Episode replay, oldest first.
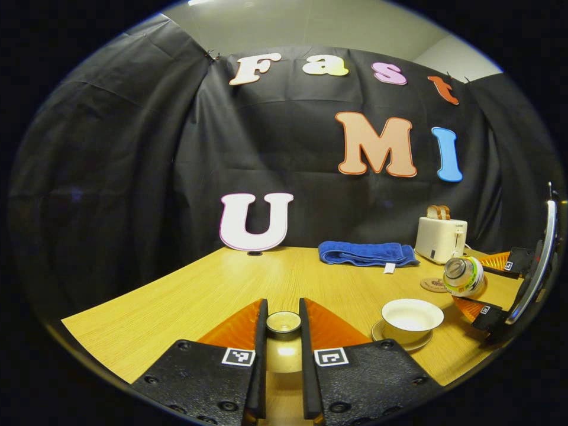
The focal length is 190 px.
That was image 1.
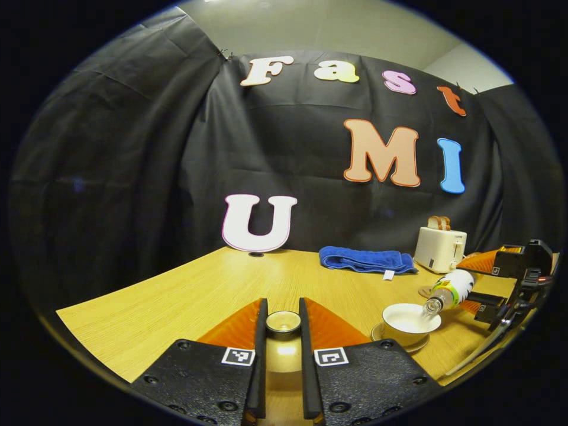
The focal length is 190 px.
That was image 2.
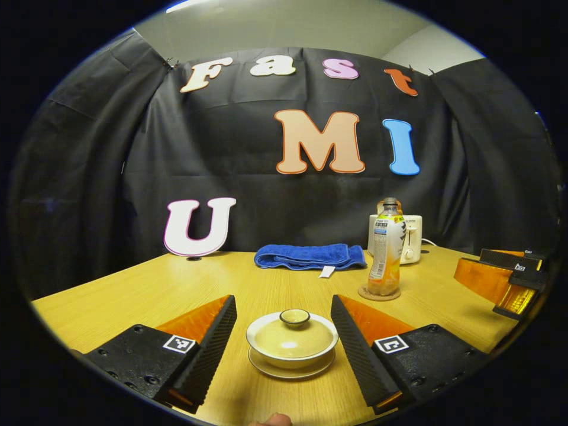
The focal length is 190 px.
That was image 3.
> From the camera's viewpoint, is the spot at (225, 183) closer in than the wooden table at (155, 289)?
Nope.
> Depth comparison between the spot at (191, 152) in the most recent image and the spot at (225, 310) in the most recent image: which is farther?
Looks like the spot at (191, 152) in the most recent image.
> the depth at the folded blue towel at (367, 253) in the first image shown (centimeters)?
Depth: 59.4 cm.
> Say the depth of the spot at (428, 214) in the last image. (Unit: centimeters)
Depth: 72.1 cm.
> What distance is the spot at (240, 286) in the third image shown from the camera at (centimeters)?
Its depth is about 40.2 cm.
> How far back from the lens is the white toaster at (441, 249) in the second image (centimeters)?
It's roughly 47.9 cm from the lens.
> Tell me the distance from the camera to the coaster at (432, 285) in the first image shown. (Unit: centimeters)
It's about 33.1 cm away.
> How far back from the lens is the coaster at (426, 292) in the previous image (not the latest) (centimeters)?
I'd say 34.0 cm.
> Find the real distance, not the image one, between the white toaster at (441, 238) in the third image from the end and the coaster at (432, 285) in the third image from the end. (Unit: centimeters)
I'd say 25.2 cm.
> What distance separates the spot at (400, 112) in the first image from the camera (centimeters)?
The spot at (400, 112) in the first image sits about 66.2 cm away.
